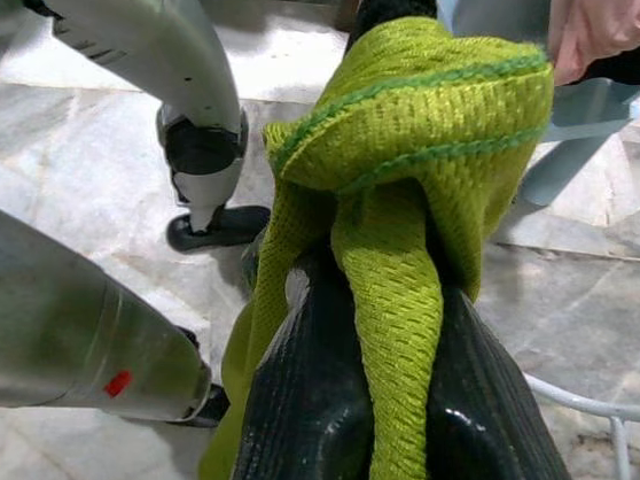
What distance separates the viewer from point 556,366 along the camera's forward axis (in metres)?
0.873

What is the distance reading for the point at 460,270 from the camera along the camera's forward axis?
7.2 centimetres

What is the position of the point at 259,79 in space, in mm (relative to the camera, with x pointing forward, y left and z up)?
(995, 128, 343)

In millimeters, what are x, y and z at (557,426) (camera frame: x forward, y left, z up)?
(834, -428, -335)

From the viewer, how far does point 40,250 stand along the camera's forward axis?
244 mm

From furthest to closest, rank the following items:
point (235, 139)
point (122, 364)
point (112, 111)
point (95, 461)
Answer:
point (112, 111)
point (95, 461)
point (235, 139)
point (122, 364)

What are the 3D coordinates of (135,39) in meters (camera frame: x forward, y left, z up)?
(0.335, 0.132, 0.144)

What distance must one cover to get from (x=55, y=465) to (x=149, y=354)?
52.6 cm

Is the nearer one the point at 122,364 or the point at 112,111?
the point at 122,364

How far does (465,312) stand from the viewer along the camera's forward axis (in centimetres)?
6.4

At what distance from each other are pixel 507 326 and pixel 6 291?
850 millimetres

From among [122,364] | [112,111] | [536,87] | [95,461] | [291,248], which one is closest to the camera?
[536,87]

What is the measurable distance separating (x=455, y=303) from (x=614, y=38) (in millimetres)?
536

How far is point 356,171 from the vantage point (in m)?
0.060

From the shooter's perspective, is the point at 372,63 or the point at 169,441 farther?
the point at 169,441

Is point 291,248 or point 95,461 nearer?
point 291,248

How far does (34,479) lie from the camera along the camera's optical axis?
0.704 m

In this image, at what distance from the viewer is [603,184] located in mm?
1021

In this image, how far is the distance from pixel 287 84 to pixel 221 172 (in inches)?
21.06

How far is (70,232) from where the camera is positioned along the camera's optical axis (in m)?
0.829

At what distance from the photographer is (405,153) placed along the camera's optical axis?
57 mm

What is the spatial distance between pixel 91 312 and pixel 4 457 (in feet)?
1.994

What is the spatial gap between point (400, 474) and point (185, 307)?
2.645ft
